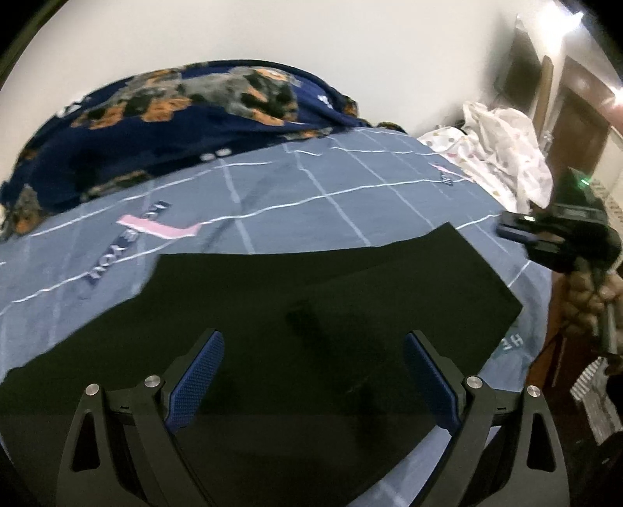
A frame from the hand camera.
how far apart the point at (479, 104) and the black pants at (312, 296)
Give it in centimeters. Reply in plain English.
Estimated: 132.9 centimetres.
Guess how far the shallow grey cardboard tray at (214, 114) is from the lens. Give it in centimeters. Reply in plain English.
I can't see the shallow grey cardboard tray here.
Give an estimate of the distance between the point at (338, 387) and the point at (318, 146). Give it in centimeters. Reply in plain English.
Just about 40.6 centimetres.
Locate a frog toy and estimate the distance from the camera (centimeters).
I can't find the frog toy in this picture.
